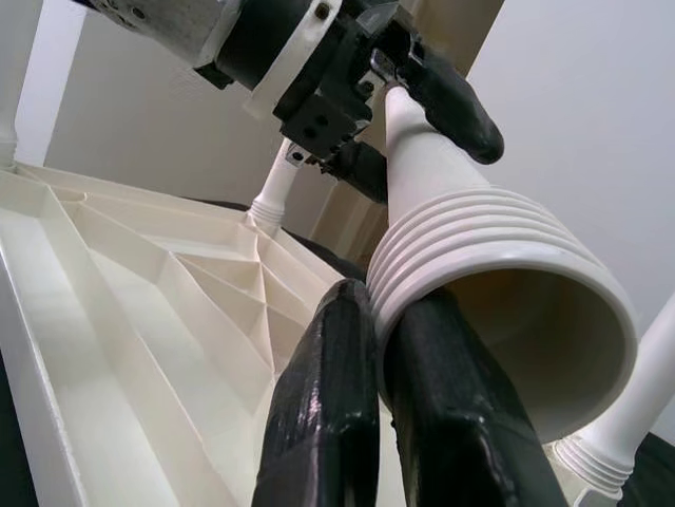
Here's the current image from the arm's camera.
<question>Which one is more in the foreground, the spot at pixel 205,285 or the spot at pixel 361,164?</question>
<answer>It looks like the spot at pixel 361,164 is nearer.</answer>
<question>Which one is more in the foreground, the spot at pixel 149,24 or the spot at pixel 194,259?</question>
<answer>It looks like the spot at pixel 149,24 is nearer.</answer>
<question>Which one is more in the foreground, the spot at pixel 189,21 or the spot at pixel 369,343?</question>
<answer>It looks like the spot at pixel 369,343 is nearer.</answer>
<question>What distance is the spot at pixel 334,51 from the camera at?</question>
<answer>7 in, roughly.</answer>
